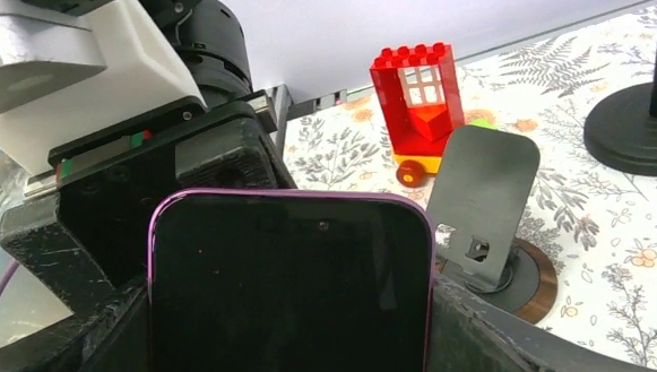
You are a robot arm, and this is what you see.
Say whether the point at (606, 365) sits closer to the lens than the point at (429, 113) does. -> Yes.
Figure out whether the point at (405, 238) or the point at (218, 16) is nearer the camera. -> The point at (405, 238).
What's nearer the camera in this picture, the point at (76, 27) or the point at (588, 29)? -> The point at (76, 27).
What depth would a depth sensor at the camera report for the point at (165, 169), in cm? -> About 13.2 cm.
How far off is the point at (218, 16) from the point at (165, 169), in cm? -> About 10.9 cm.
